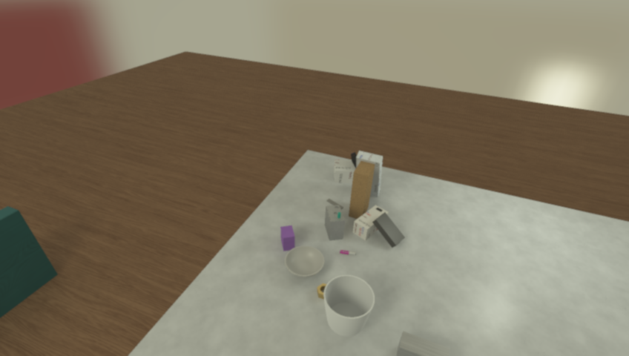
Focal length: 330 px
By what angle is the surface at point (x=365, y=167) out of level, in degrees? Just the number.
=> 0
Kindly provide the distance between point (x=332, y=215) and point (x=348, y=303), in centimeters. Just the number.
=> 25
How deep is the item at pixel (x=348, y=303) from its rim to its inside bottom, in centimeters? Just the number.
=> 8
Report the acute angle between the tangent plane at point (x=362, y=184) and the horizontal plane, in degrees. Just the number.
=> 90
